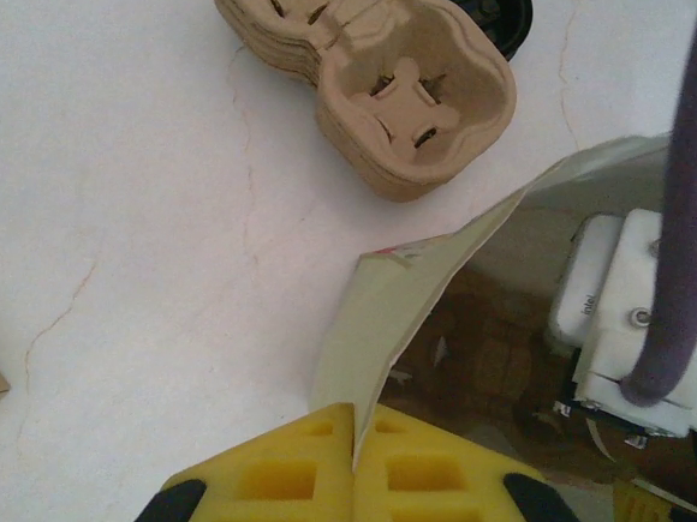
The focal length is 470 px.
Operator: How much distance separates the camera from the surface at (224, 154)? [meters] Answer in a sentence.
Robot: The z-distance from the camera to the surface at (224, 154) is 0.340 meters.
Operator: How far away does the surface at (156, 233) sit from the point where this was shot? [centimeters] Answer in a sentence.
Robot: The camera is separated from the surface at (156, 233) by 32.6 centimeters.
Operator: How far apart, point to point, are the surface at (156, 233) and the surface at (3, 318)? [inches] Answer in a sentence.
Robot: The distance from the surface at (156, 233) to the surface at (3, 318) is 4.4 inches.
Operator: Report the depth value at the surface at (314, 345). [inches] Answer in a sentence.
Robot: The camera sees the surface at (314, 345) at a depth of 13.0 inches.
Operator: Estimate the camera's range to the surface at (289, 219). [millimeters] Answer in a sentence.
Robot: The z-distance from the camera to the surface at (289, 219) is 339 millimeters.
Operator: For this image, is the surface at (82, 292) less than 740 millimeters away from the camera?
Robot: yes
